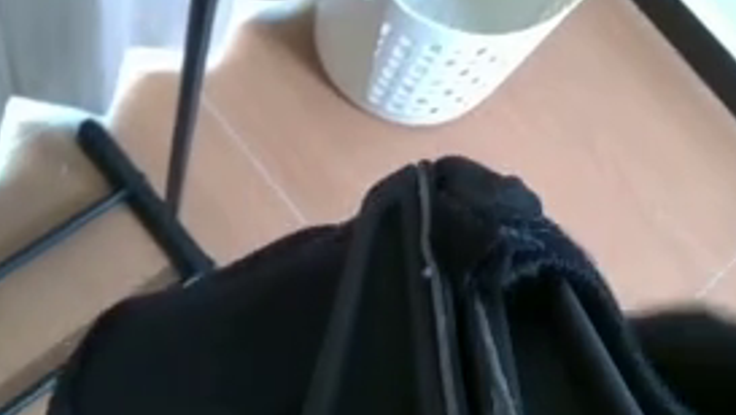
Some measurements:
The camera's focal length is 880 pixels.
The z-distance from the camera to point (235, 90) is 1436 mm.
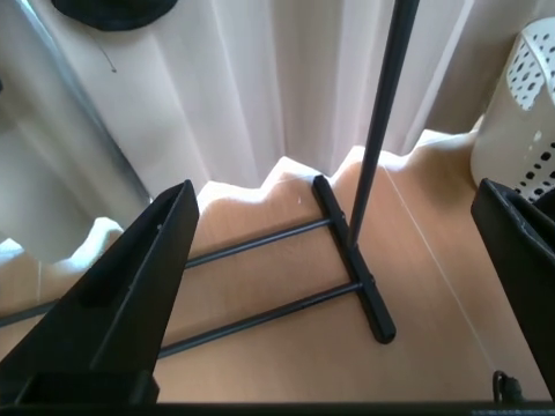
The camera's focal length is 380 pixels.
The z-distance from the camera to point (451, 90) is 851 mm.
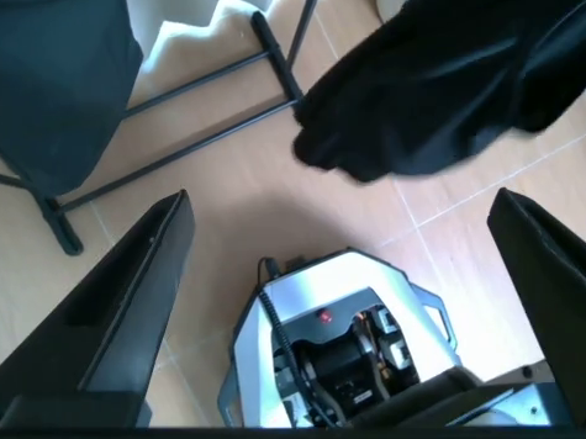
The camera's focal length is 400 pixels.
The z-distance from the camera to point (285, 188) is 1243 mm.
